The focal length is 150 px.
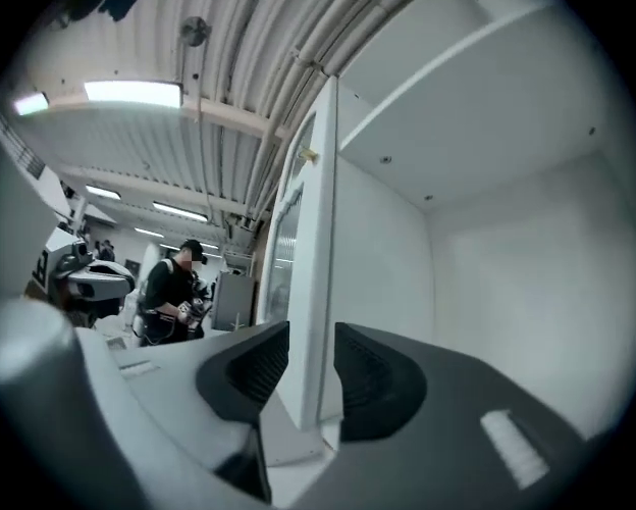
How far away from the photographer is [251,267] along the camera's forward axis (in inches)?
112.90

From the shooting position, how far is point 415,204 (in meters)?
0.26

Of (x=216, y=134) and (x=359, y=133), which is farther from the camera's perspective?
(x=216, y=134)

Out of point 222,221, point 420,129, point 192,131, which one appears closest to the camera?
point 420,129

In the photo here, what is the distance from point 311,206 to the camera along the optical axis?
17.6 centimetres

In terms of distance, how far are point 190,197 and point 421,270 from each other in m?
3.54

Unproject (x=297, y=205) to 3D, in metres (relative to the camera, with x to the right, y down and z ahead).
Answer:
(-0.038, -0.090, 0.269)

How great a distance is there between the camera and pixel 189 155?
151.8 cm

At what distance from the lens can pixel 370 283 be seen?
17.0 cm

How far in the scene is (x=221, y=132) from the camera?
49.77 inches

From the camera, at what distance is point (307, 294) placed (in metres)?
0.14

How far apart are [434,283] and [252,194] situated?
2.07 m

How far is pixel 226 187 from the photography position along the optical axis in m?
2.29

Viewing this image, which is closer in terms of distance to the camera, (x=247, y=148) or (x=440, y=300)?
(x=440, y=300)

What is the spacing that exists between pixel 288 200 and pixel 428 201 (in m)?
0.27

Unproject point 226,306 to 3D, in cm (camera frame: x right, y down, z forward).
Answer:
(-134.3, 77.0, 202.1)

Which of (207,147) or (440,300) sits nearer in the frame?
(440,300)

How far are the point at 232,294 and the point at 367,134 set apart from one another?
2489mm

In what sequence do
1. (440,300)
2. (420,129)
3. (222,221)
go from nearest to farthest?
(420,129) → (440,300) → (222,221)

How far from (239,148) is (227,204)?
1.48 m

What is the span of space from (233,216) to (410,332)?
3.88 meters

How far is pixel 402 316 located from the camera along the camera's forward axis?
191 mm

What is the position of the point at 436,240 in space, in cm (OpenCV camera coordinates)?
(23.3, -2.8, 25.8)
